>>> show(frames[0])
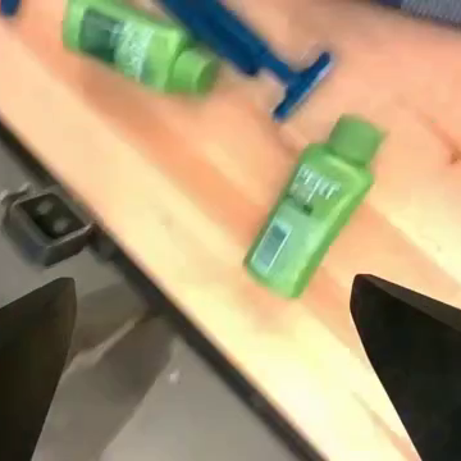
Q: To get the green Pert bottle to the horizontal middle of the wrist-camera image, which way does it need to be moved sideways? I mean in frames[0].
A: left
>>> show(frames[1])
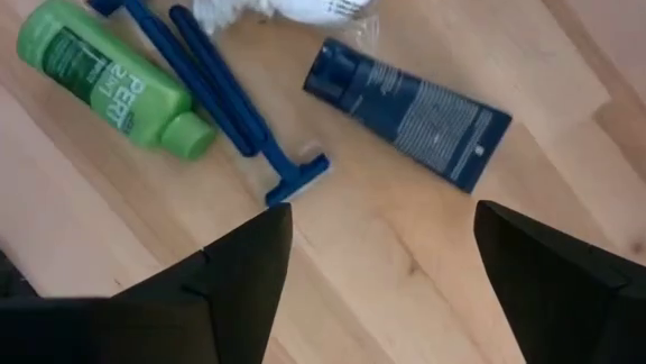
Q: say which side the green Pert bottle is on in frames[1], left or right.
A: left
